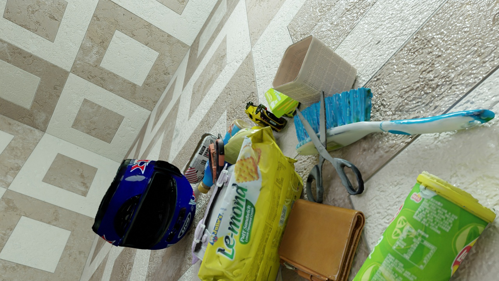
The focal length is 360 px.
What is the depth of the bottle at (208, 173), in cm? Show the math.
Edges: (244, 121), (195, 194)
Real size across the line of sight ≈ 22.6 cm
Size in the image = √((244 − 195)² + (194 − 121)²) = 88 px
Distance = focal length × real size ÷ size in the image = 360 × 22.6 ÷ 88 = 92.5 cm
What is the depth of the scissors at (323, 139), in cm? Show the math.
Edges: (323, 92), (346, 190)
Real size across the line of sight ≈ 15.0 cm
Size in the image = √((346 − 323)² + (190 − 92)²) = 101 px
Distance = focal length × real size ÷ size in the image = 360 × 15.0 ÷ 101 = 53.5 cm
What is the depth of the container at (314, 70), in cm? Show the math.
Edges: (284, 53), (351, 88)
Real size across the line of sight ≈ 13.4 cm
Size in the image = √((351 − 284)² + (88 − 53)²) = 76 px
Distance = focal length × real size ÷ size in the image = 360 × 13.4 ÷ 76 = 63.5 cm
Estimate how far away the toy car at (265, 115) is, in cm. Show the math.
Edges: (246, 103), (284, 127)
Real size across the line of sight ≈ 10.1 cm
Size in the image = √((284 − 246)² + (127 − 103)²) = 45 px
Distance = focal length × real size ÷ size in the image = 360 × 10.1 ÷ 45 = 80.8 cm
